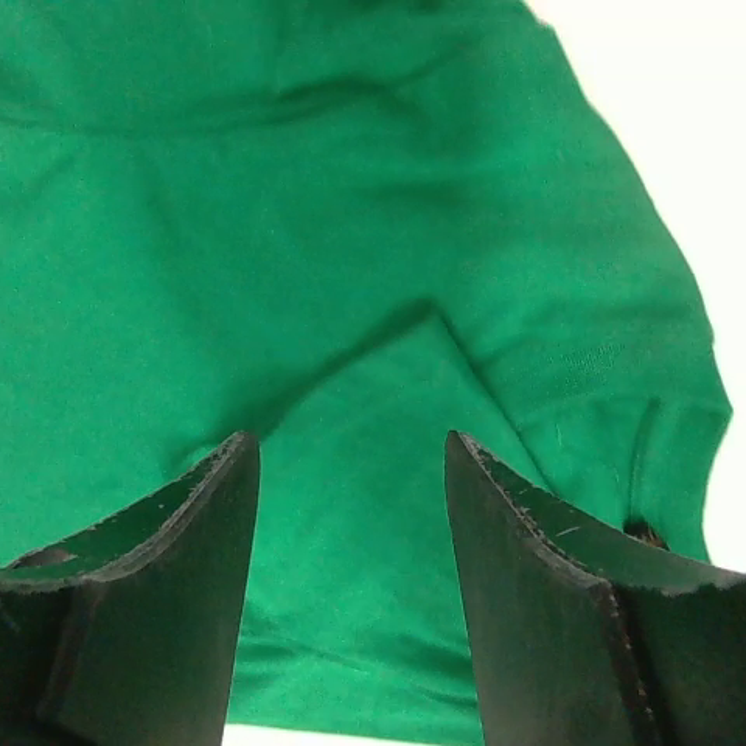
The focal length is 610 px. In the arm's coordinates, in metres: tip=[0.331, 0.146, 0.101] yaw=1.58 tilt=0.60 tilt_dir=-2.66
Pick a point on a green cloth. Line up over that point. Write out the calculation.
Green cloth: at (350, 232)
Going straight down, the gripper lands at: (409, 343)
Offset right in the picture: about -0.022 m
Offset up in the picture: about 0.039 m
Picture right, in the arm's axes = (cos(yaw), sin(yaw)) = (cos(1.58), sin(1.58)) = (-0.009, 1.000)
Picture up, in the arm's axes = (-sin(yaw), cos(yaw)) = (-1.000, -0.009)
Move = offset right * picture right + offset up * picture up = -0.022 * (-0.009, 1.000) + 0.039 * (-1.000, -0.009) = (-0.039, -0.022) m
Goal = tip + move = (0.331, 0.146) + (-0.039, -0.022) = (0.292, 0.124) m
Length of the move = sqrt((-0.039)^2 + (-0.022)^2) = 0.045 m
Already lined up (within 0.02 m)? 0.045 >= 0.02, so no
